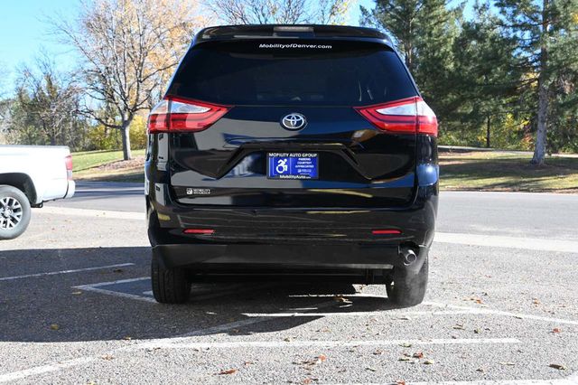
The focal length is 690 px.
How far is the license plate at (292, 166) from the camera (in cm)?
417.0
